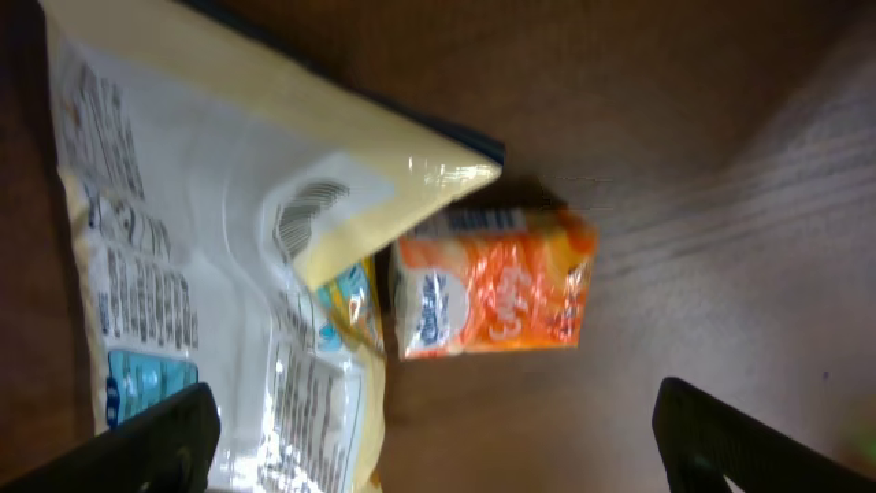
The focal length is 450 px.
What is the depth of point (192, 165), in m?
0.103
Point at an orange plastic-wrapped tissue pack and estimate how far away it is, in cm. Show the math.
Pixel: (490, 266)
Edges: (392, 287), (588, 273)
Size in pixels = sqrt((588 - 392)^2 + (287 - 273)^2) = 196 px
Physical size ≈ 7.4 cm
Distance = focal length * physical size / size in pixels = 450 * 7.4 / 196 = 17.0 cm
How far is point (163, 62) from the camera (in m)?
0.100
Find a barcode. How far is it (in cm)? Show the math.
Pixel: (320, 193)
Edges: (279, 246), (329, 182)
Size in pixels = sqrt((329 - 279)^2 + (246 - 182)^2) = 81 px
Physical size ≈ 2.1 cm
Distance = focal length * physical size / size in pixels = 450 * 2.1 / 81 = 11.7 cm
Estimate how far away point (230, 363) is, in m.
0.165
